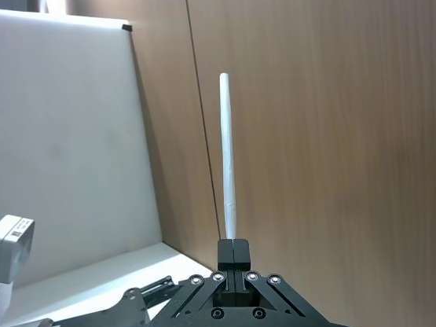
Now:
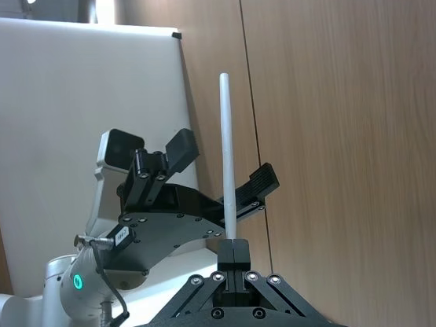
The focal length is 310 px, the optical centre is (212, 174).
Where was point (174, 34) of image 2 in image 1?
[124, 27]
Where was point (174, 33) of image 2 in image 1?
[124, 25]
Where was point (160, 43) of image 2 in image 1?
[111, 35]
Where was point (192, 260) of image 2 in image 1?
[148, 254]
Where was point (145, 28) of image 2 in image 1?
[96, 19]
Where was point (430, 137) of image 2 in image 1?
[351, 127]
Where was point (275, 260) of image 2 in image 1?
hidden
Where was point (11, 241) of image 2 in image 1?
out of view
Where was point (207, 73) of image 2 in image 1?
[158, 65]
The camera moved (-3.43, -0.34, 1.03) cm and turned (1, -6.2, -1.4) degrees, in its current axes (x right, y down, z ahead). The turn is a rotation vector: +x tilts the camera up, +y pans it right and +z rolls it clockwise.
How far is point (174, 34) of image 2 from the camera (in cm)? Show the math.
Same point in image 1: (124, 27)
Lens distortion: small
Without the rotation = (124, 27) rotated by (-1, 6.2, 1.4) degrees = (163, 35)
Disparity in x = 163 - 174 = -11 px
Pixels from centre = 163 - 212 = -49 px
Depth = (focal length * move right - pixels from centre * move ahead) / disparity = (310 * (-3.43) - (-49) * 1.03) / (-11) = (-1063.3 - (-50.47)) / (-11) = -1012.83 / (-11) = 92.1 cm
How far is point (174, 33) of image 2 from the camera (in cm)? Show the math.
Same point in image 1: (124, 25)
Lens distortion: small
Without the rotation = (124, 25) rotated by (-1, 6.2, 1.4) degrees = (163, 33)
Disparity in x = 163 - 174 = -11 px
Pixels from centre = 163 - 212 = -49 px
Depth = (focal length * move right - pixels from centre * move ahead) / disparity = (310 * (-3.43) - (-49) * 1.03) / (-11) = (-1063.3 - (-50.47)) / (-11) = -1012.83 / (-11) = 92.1 cm
